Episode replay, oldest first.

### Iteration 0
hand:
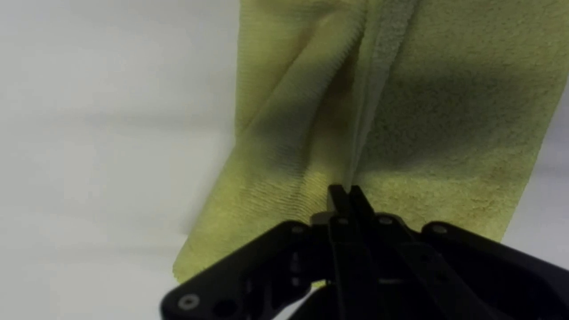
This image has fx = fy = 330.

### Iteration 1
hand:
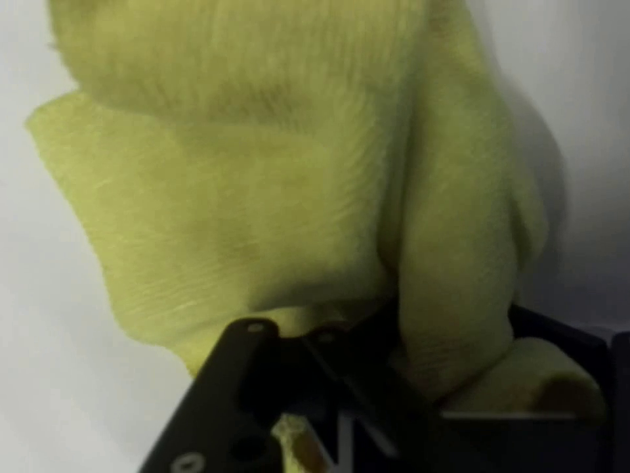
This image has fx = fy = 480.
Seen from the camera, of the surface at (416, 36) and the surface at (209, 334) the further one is the surface at (209, 334).
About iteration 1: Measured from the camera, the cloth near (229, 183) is 13.5 centimeters away.
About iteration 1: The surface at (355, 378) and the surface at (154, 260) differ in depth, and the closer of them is the surface at (355, 378).
